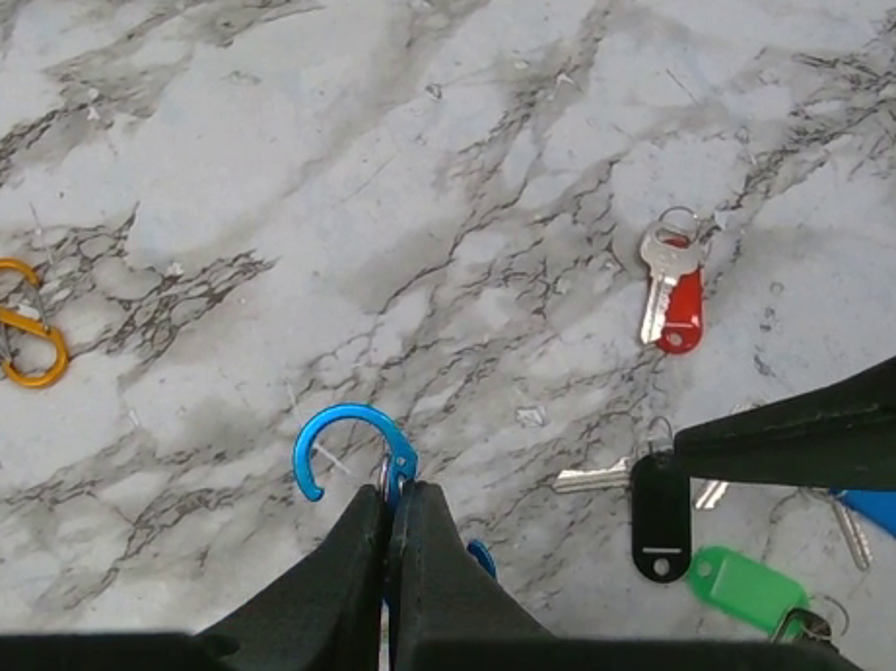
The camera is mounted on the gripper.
<question>A card covers exactly one half of the image, right or left. Which half must it be if the green key located at (733, 582) is hidden?</question>
<answer>right</answer>
<question>Would it be wrong to say the green key located at (733, 582) is in the right half of the picture?</question>
<answer>no</answer>
